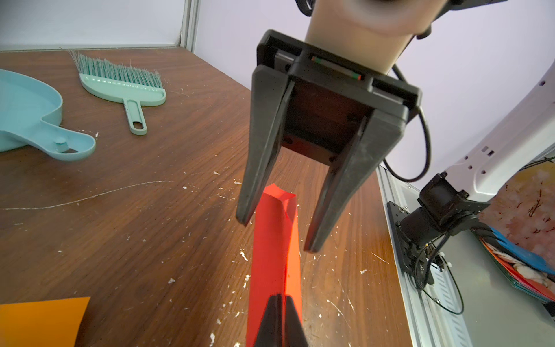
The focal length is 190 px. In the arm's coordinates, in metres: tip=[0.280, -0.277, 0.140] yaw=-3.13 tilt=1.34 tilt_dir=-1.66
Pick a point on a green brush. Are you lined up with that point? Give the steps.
Green brush: pixel (130, 86)
Where the gripper would land if lowered vertically: (278, 299)
Error right in the image ≈ -0.237 m
Error up in the image ≈ 0.326 m
Image right, in the arm's axes = (cos(yaw), sin(yaw)) = (cos(-3.13), sin(-3.13)) = (-1.000, -0.012)
Image up, in the arm's axes = (-sin(yaw), cos(yaw)) = (0.012, -1.000)
Move = error right × image right + error up × image up = -0.237 × (-1.000, -0.012) + 0.326 × (0.012, -1.000) = (0.241, -0.323) m
Goal = tip + move = (0.280, -0.277) + (0.241, -0.323) = (0.521, -0.600) m
Length of the move = √(0.241² + (-0.323)²) = 0.403 m
Lined up (within 0.02 m)? 0.403 ≥ 0.02, so no
